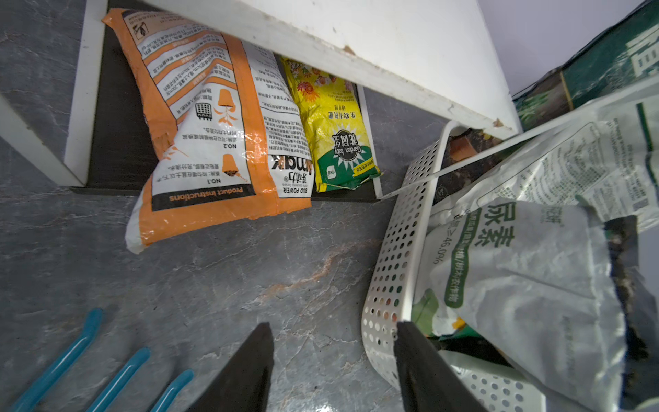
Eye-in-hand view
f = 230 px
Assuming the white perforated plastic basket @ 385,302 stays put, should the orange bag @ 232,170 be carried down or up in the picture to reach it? Down
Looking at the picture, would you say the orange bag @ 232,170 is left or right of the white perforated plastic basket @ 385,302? Left
